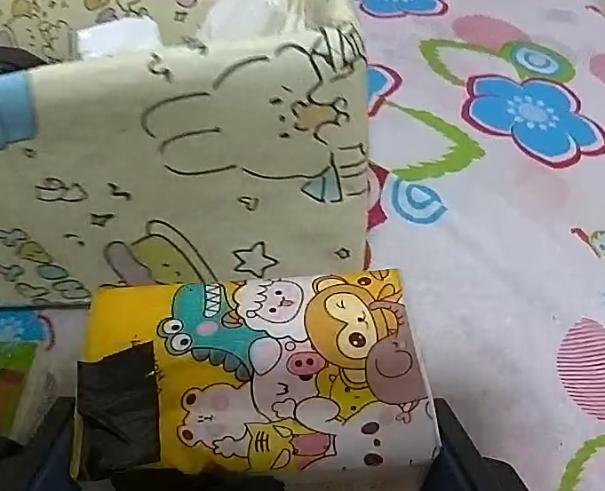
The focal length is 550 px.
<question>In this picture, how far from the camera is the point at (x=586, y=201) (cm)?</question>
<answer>Maybe 21.9 cm.</answer>
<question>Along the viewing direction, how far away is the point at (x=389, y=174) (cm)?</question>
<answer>23.4 cm, roughly.</answer>
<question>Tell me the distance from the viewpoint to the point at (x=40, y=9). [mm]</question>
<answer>237 mm, roughly.</answer>
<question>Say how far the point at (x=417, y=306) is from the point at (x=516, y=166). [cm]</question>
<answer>Roughly 9.5 cm.</answer>
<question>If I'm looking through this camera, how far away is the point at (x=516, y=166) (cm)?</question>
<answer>Approximately 23.5 cm.</answer>
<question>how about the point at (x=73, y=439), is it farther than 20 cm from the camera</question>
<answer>nope</answer>
